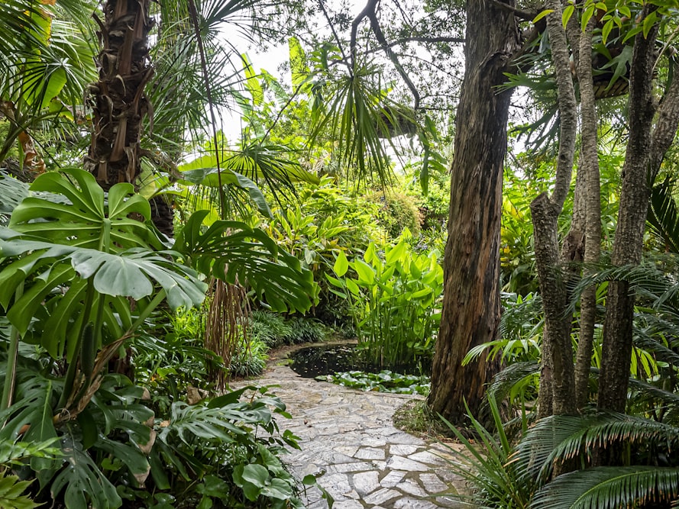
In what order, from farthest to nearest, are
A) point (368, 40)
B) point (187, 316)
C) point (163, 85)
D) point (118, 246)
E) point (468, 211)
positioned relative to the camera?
point (187, 316) → point (368, 40) → point (468, 211) → point (163, 85) → point (118, 246)

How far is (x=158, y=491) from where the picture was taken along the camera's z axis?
5.82ft

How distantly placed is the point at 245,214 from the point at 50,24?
1464 mm

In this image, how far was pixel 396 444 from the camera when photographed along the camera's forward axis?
284cm

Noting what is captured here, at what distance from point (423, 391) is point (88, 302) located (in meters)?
3.36

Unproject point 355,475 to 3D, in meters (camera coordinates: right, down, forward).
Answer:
(0.08, 1.09, 2.39)

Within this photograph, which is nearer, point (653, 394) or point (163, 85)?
point (653, 394)

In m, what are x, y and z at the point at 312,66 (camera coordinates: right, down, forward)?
(-0.19, -1.28, 3.28)

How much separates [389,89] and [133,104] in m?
1.41

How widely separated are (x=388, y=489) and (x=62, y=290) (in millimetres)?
1658

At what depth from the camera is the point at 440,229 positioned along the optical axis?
382 inches

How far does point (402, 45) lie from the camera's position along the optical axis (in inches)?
155

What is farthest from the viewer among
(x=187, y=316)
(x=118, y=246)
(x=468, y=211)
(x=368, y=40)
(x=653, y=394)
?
(x=187, y=316)

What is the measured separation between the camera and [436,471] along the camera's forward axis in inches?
96.5

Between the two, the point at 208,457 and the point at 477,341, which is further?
the point at 477,341

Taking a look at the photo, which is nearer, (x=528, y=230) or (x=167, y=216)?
(x=167, y=216)

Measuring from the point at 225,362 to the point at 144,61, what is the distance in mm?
1619

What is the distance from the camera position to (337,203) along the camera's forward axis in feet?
25.0

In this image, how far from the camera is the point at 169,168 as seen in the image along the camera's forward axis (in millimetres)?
2624

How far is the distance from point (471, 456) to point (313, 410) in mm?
1271

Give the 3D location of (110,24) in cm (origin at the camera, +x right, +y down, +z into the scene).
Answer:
(-96, -97, 201)

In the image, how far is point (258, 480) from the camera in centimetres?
169

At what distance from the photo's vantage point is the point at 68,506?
1.24 metres
